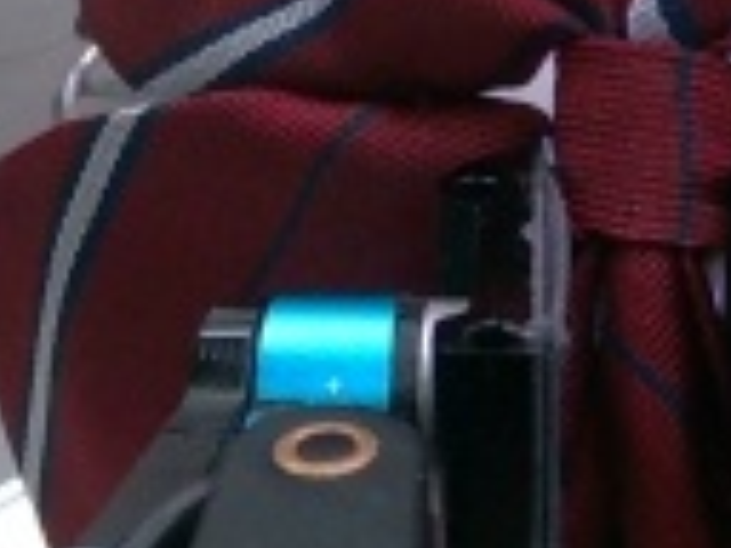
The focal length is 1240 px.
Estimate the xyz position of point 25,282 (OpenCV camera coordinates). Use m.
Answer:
(-0.034, 0.001, 0.133)

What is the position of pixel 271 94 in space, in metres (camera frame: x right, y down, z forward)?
(-0.008, -0.016, 0.114)

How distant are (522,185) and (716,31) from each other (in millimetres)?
19

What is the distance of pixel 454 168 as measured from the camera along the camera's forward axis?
0.327 feet

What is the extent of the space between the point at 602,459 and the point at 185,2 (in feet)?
0.20

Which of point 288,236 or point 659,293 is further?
point 288,236

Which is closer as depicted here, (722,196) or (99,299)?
(722,196)

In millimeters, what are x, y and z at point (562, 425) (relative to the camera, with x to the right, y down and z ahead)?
(14, 11, 88)

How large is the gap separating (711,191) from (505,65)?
0.063ft

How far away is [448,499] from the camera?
8.2 centimetres

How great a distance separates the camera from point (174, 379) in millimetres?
130

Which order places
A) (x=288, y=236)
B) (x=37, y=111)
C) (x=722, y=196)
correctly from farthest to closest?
1. (x=37, y=111)
2. (x=288, y=236)
3. (x=722, y=196)

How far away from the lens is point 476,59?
9.9 cm

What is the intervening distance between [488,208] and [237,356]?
22mm

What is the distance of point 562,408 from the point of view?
0.09 meters

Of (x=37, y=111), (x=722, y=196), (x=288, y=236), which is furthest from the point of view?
(x=37, y=111)

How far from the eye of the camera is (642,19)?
0.09 metres

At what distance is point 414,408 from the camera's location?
85 mm

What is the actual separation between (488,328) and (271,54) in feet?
0.14

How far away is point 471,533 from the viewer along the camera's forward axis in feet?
0.27

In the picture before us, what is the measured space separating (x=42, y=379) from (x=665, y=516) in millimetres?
73

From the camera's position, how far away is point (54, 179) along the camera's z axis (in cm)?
12.5
